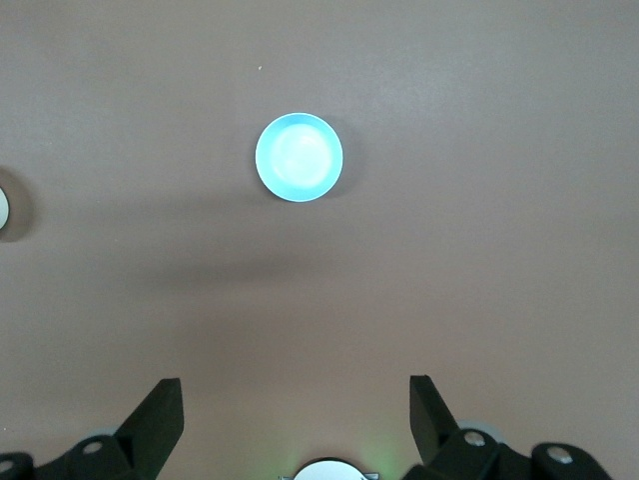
1. How far is the blue bowl at (x=298, y=152) from me, looking through this camera (centimeters)? Round it. Answer in a sentence.
The picture puts the blue bowl at (x=298, y=152) at a depth of 56 cm.
2. For the tool to point directly at the blue bowl at (x=298, y=152), does it move up or down in the camera picture? Answer in a sentence.
In the gripper's camera frame, the direction toward the blue bowl at (x=298, y=152) is up.
